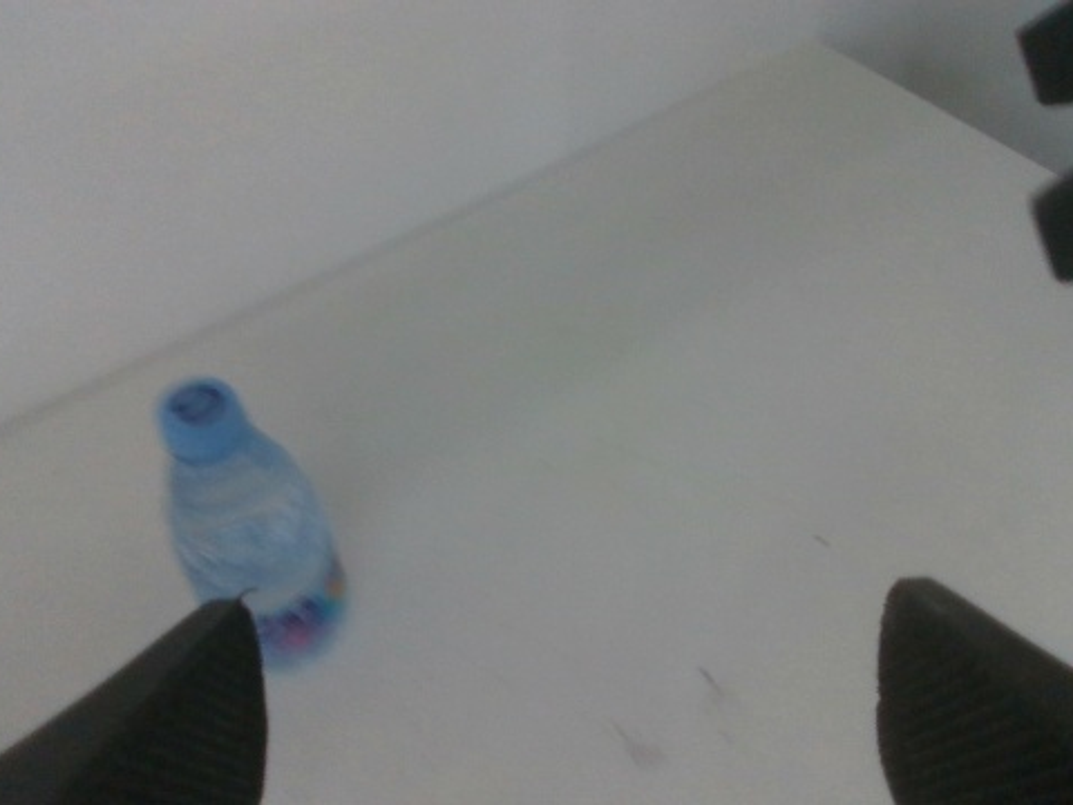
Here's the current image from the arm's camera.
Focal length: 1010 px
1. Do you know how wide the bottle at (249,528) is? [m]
Around 0.063 m
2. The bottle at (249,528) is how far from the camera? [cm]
Around 42.2 cm
